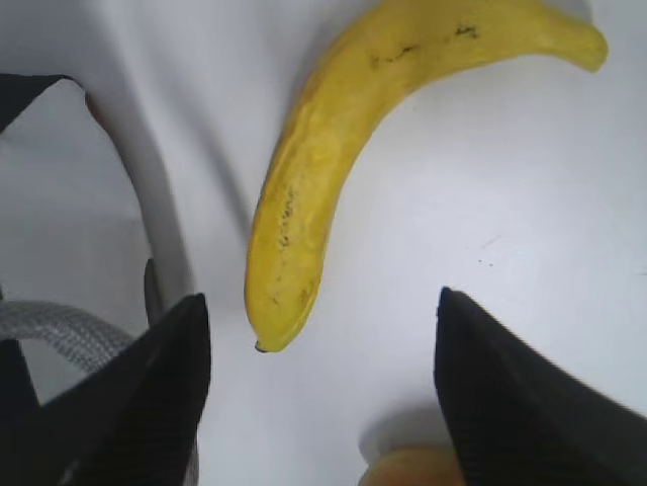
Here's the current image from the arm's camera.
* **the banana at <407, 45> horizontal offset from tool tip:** Right: 1.3 inches.
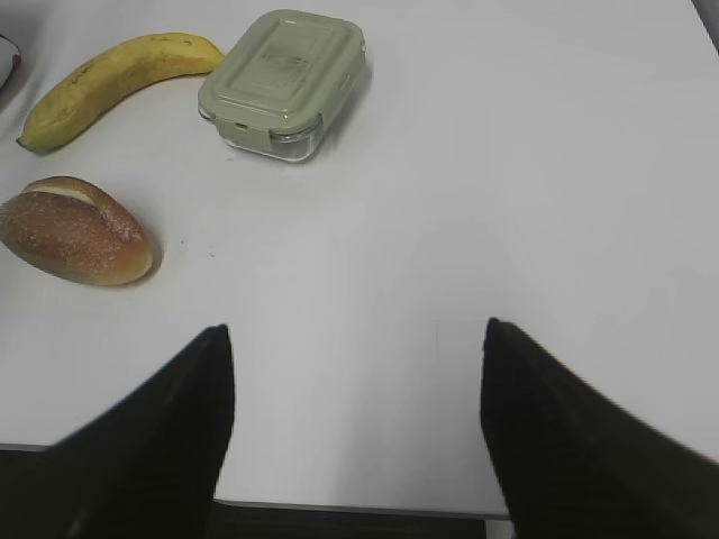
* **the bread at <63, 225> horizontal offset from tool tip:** Left: 7.3 inches.
